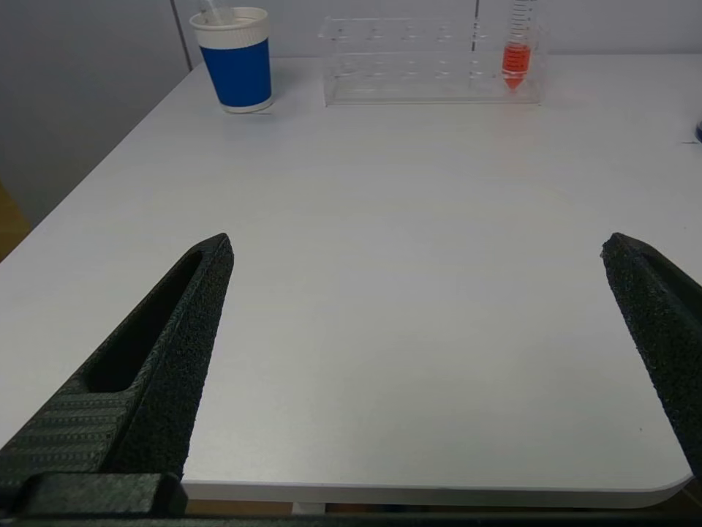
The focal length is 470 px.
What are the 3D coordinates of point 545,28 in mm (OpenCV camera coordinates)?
(265, -318, 618)

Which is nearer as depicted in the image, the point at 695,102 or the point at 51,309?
the point at 51,309

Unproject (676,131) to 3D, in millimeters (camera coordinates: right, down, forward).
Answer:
(317, -128, 434)

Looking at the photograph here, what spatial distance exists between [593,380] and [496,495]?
0.082 meters

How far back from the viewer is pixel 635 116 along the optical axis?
0.463m

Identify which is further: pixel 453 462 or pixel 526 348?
pixel 526 348

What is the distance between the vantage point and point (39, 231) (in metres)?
0.379

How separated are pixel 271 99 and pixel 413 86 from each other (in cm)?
16.2

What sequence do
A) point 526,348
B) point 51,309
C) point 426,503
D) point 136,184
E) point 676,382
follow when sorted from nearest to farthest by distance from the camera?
point 676,382
point 426,503
point 526,348
point 51,309
point 136,184

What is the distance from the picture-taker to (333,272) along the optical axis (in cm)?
31.7

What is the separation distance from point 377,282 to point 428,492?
134mm

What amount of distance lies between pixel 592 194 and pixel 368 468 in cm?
28.0

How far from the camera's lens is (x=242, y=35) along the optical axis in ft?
1.562

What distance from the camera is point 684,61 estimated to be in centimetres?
57.1

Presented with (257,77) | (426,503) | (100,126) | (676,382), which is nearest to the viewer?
(676,382)

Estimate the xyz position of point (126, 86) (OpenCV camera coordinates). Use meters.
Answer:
(-0.355, -0.281, 0.768)

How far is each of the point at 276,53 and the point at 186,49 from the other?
0.143 meters

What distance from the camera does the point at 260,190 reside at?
1.316 ft

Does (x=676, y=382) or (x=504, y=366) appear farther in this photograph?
(x=504, y=366)

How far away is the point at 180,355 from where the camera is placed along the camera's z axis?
9.2 cm

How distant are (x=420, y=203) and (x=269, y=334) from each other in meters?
0.161

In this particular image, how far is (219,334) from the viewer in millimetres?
282

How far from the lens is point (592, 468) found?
20.4cm
